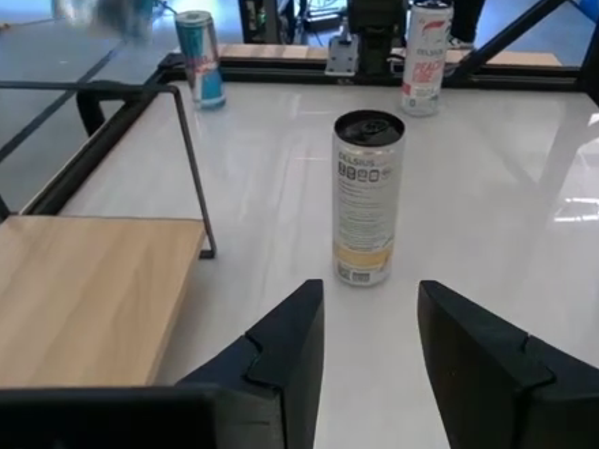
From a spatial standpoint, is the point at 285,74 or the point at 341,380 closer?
the point at 341,380

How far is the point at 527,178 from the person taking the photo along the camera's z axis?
54.5 cm

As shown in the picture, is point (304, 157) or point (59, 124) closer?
point (304, 157)

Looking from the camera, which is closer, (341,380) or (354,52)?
(341,380)

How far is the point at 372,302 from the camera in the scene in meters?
0.407

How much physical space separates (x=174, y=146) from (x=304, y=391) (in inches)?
23.34

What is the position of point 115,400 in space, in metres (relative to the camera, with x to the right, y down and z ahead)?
(-0.015, 0.014, 0.036)

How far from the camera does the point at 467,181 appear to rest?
54.5 cm

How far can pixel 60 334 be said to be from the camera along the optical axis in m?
0.338

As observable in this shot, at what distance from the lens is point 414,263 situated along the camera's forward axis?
0.442 m

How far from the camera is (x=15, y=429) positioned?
38 millimetres

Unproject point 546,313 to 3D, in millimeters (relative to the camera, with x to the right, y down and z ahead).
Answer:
(227, 82, 388)

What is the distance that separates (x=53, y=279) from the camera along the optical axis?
1.245ft

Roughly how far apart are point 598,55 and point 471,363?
822 millimetres

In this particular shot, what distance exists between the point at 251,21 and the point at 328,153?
7.468 feet

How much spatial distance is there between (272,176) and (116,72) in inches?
103.88

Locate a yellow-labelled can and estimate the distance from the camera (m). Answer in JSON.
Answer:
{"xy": [366, 197], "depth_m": 0.344}

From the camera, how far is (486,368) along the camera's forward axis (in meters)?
0.067
